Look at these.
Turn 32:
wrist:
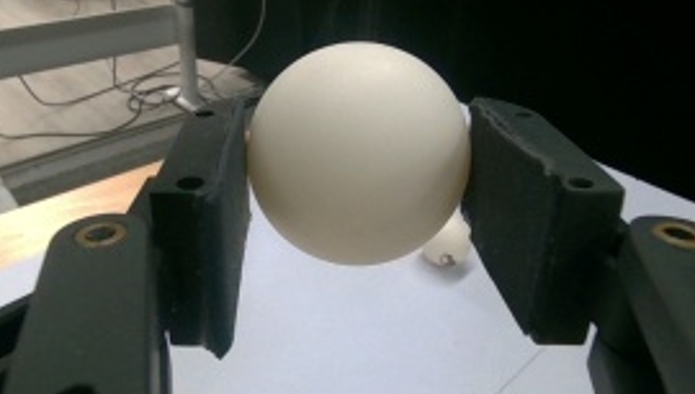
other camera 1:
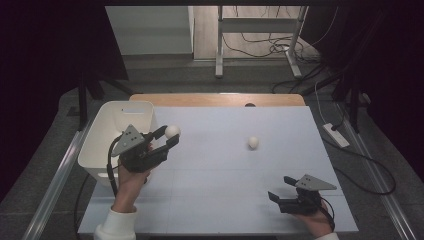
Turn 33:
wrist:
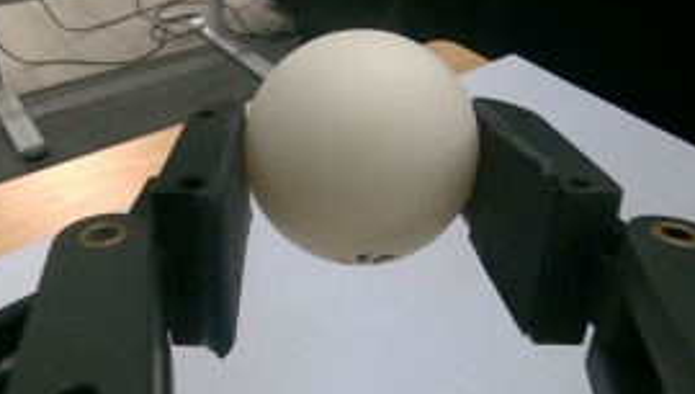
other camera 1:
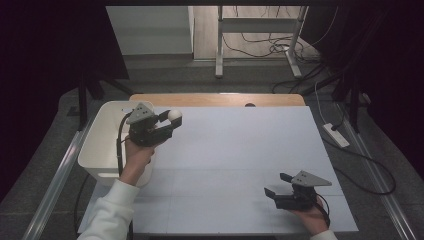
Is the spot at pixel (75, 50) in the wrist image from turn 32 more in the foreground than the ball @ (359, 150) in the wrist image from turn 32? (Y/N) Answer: N
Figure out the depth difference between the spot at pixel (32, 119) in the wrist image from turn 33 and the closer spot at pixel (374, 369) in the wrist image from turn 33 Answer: 129.0 cm
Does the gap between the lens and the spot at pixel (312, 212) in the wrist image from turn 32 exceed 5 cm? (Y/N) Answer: Y
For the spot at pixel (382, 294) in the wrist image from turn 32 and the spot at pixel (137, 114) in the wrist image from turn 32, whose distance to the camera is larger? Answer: The spot at pixel (137, 114) in the wrist image from turn 32
